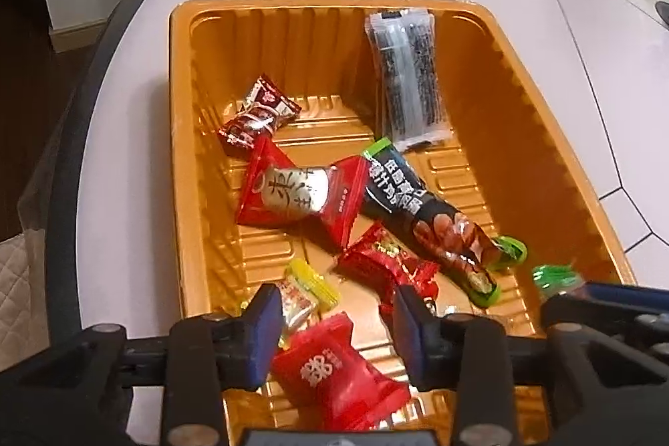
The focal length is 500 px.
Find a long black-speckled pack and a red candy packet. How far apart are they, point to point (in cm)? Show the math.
Long black-speckled pack: pixel (406, 78), depth ≈ 30.7 cm
Red candy packet: pixel (336, 376), depth ≈ 20.6 cm
Offset in the image plane ≈ 15.5 cm
Depth offset = 30.7 − 20.6 = 10.1 cm
Distance = √(offset in the image plane² + depth offset²) = √(15.5² + 10.1²) = 18.5 cm
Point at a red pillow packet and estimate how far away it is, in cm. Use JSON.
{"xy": [297, 195], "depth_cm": 26.2}
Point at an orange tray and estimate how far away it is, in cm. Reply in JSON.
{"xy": [192, 85], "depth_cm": 24.6}
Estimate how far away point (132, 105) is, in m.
0.31
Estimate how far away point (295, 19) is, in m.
0.30
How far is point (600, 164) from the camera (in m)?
0.36
